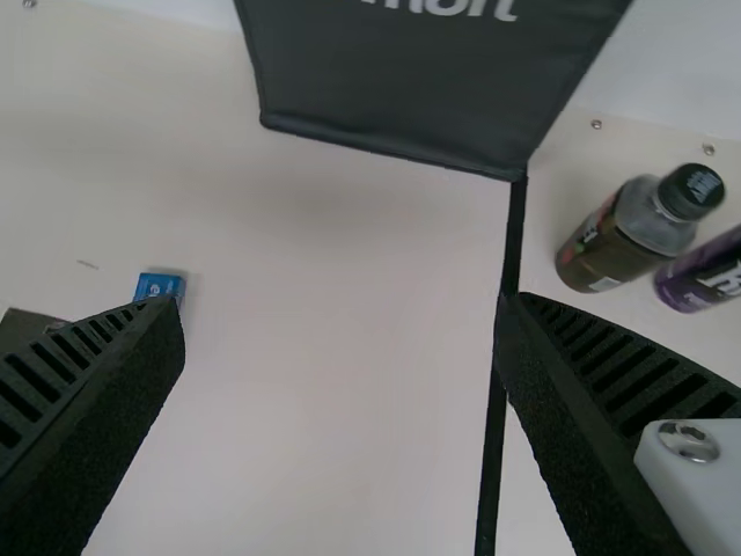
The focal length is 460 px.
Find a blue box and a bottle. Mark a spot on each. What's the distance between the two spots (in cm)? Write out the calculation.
Blue box: at (153, 284), depth ~ 41.9 cm
Bottle: at (644, 225), depth ~ 35.3 cm
Offset in the image plane ~ 41.8 cm
Depth offset = 41.9 - 35.3 = 6.6 cm
Total distance = sqrt(offset in the image plane**2 + depth offset**2) = sqrt(41.8**2 + 6.6**2) = 42.3 cm
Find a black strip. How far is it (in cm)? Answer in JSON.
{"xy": [518, 191], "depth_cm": 50.6}
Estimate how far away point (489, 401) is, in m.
0.425
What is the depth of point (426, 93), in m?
0.419
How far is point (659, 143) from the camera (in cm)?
54.6
